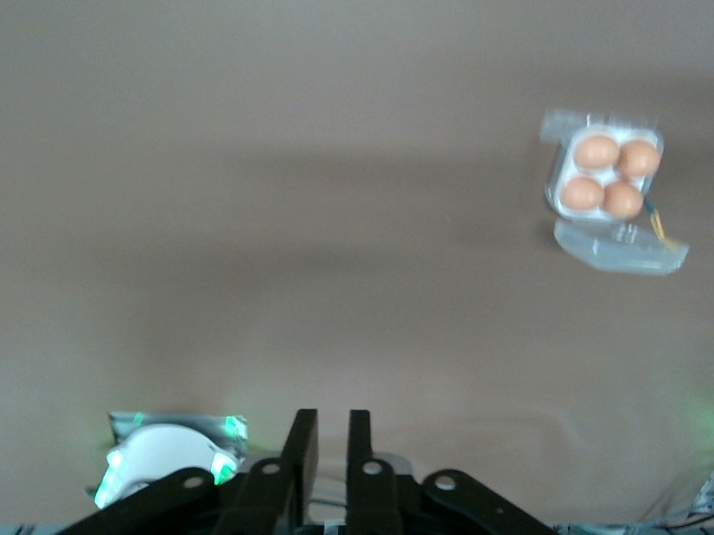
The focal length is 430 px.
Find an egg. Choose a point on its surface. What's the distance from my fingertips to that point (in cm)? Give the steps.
Where the fingertips would meet: pixel (333, 435), depth ≈ 16.4 cm
Egg: pixel (584, 194), depth ≈ 46.3 cm
Forward = object depth - fingertip depth = 46.3 - 16.4 = 29.9 cm
Right of the fingertips ≈ 25.1 cm
Down from the fingertips ≈ -14.6 cm
Distance = sqrt(forward^2 + right^2 + down^2) = sqrt(29.9^2 + 25.1^2 + (-14.6)^2) = 41.7 cm
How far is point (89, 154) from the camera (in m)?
0.462
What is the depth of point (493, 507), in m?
0.099
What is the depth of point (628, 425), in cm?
70.1
